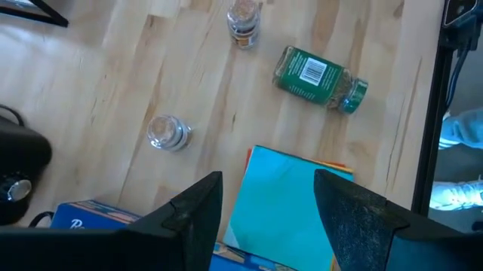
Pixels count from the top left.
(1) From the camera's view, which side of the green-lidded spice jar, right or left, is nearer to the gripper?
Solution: left
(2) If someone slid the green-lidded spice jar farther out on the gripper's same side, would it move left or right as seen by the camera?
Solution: right
